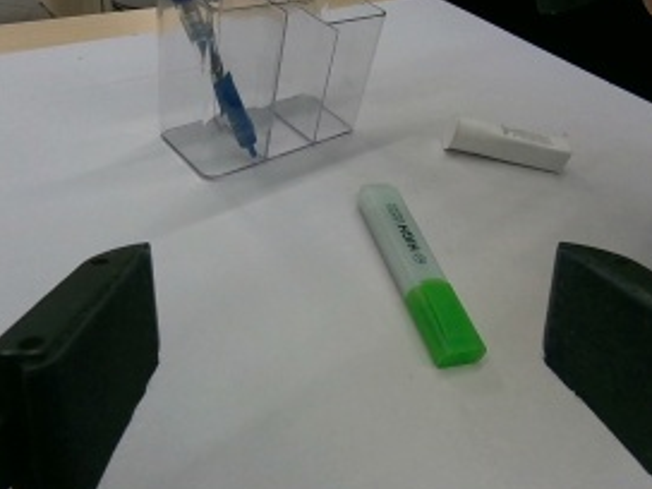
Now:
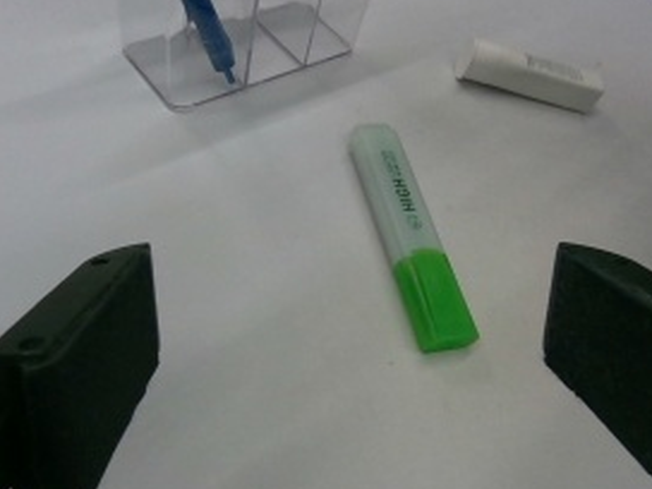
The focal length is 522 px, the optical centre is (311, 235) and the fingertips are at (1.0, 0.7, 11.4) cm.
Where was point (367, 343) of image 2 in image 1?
[388, 361]
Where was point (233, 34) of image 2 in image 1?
[254, 118]
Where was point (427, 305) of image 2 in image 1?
[439, 326]
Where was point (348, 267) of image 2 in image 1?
[364, 299]
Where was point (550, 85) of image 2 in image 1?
[524, 150]
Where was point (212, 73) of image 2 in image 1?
[237, 149]
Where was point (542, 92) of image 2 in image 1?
[519, 156]
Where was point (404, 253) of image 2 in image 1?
[413, 284]
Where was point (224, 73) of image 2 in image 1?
[247, 148]
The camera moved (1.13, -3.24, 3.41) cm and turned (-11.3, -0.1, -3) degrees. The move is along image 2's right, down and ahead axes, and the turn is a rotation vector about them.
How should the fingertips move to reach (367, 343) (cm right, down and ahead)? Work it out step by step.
In image 1: (388, 361)
Lens distortion: small
With the camera's turn undone = (388, 361) rotated by (11.3, 0.1, 3) degrees = (383, 259)
Parallax in y = 259 - 343 = -84 px
Pixels from centre = 259 - 235 = 24 px
Depth = (focal length * move down - pixels from centre * move ahead) / parallax = (522 * (-3.24) - 24 * 3.41) / (-84) = (-1691.28 - 81.84) / (-84) = -1773.12 / (-84) = 21.1 cm
Right of the camera = (x - centre x) * depth / focal length = (367 - 311) * 21.1 / 522 = 2.3 cm
Down from the camera = (y - centre y) * depth / focal length = (343 - 235) * 21.1 / 522 = 4.4 cm
From the fingertips = (right, down, depth) - fingertips = (2.3, 4.4, 21.1) - (1.0, 0.7, 11.4) = (1.3, 3.7, 9.7) cm
Between the fingers? no
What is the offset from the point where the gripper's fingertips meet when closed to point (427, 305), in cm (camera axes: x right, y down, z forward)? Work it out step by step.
In image 1: (439, 326)
Lens distortion: small
With the camera's turn undone = (439, 326) rotated by (11.3, 0.1, 3) degrees = (436, 229)
Parallax in y = 229 - 305 = -76 px
Pixels from centre = 229 - 235 = -6 px
Depth = (focal length * move down - pixels from centre * move ahead) / parallax = (522 * (-3.24) - (-6) * 3.41) / (-76) = (-1691.28 - (-20.46)) / (-76) = -1670.82 / (-76) = 22.0 cm
Right of the camera = (x - centre x) * depth / focal length = (427 - 311) * 22.0 / 522 = 4.9 cm
Down from the camera = (y - centre y) * depth / focal length = (305 - 235) * 22.0 / 522 = 3.0 cm
From the fingertips = (right, down, depth) - fingertips = (4.9, 3.0, 22.0) - (1.0, 0.7, 11.4) = (3.9, 2.3, 10.6) cm
Between the fingers? no
